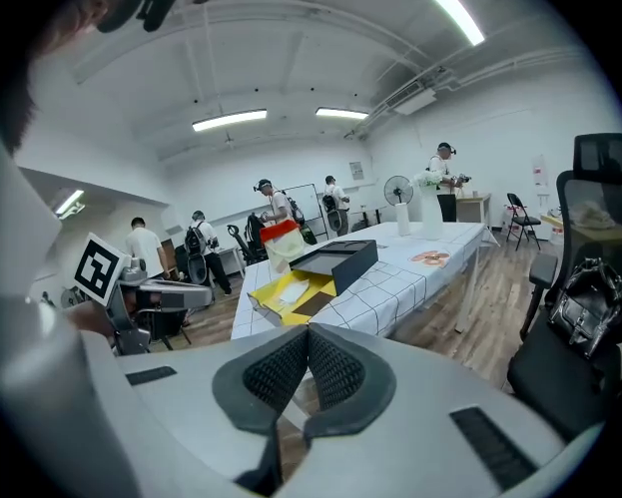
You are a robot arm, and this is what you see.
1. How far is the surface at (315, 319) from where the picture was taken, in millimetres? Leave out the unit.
314
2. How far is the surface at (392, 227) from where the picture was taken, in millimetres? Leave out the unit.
995
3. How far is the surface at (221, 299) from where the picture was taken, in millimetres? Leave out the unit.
2304
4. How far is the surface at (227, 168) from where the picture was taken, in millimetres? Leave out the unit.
3117
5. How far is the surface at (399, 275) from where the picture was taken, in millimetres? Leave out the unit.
391
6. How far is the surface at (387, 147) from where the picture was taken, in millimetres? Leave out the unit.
3594
